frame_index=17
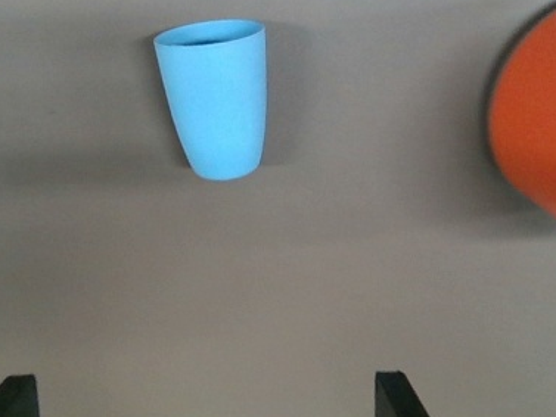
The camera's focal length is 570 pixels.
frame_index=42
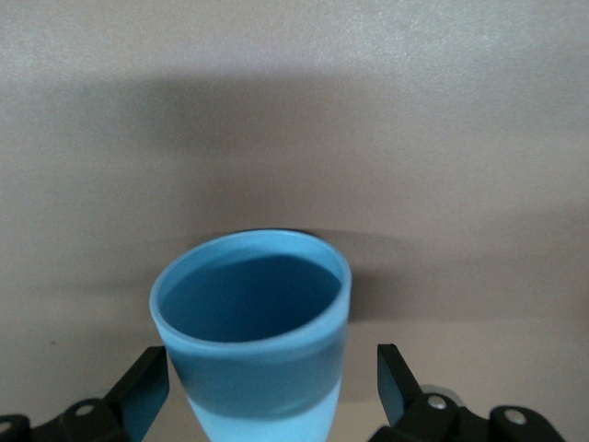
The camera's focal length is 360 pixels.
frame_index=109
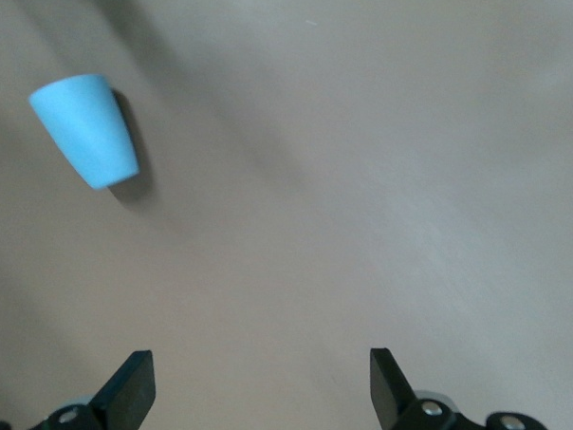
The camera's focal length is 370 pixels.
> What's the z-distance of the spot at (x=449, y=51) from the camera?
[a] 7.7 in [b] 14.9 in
[b] 14.9 in
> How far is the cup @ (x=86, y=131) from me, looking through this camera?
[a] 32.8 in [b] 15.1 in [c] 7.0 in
[b] 15.1 in
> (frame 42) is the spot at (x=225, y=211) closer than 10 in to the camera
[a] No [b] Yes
[b] Yes
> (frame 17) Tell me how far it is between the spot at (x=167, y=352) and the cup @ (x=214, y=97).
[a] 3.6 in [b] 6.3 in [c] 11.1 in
[c] 11.1 in
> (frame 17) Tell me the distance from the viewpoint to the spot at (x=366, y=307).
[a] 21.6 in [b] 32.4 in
[a] 21.6 in
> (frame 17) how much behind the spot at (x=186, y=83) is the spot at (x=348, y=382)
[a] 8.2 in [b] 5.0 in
[a] 8.2 in
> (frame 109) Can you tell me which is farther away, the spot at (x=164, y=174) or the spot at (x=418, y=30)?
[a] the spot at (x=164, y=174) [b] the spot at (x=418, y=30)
[a] the spot at (x=164, y=174)
